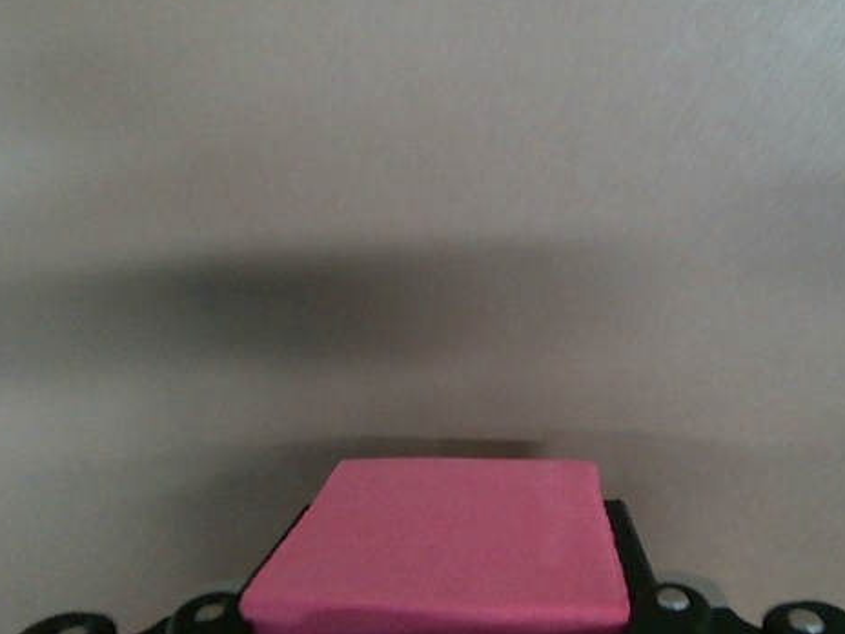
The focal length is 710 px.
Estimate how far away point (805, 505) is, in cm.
18.4
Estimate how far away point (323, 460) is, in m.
0.199
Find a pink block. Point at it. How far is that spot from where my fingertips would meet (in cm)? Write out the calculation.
Where the fingertips would meet: at (464, 531), depth ≈ 16.4 cm
Pink block: at (436, 582), depth ≈ 11.0 cm
Ahead = object depth - fingertip depth = 11.0 - 16.4 = -5.4 cm
Right of the fingertips ≈ -0.1 cm
Down from the fingertips ≈ -1.1 cm
Distance = √(ahead² + right² + down²) = √((-5.4)² + (-0.1)² + (-1.1)²) = 5.5 cm
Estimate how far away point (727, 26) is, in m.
0.169
